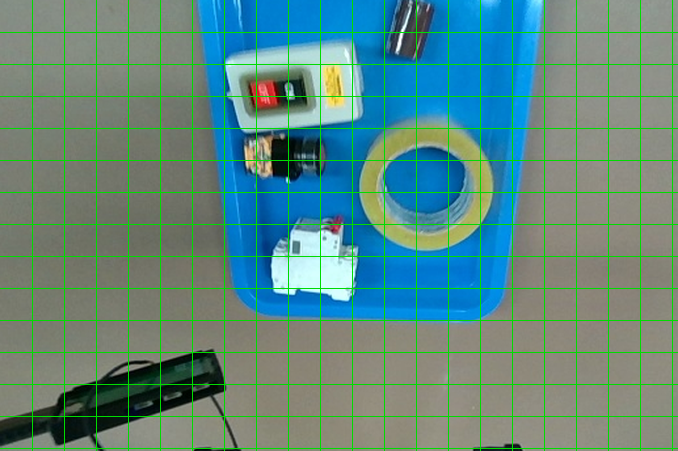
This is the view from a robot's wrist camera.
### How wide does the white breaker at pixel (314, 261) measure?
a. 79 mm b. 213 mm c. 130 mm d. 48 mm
a

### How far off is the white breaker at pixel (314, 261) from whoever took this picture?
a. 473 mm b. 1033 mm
a

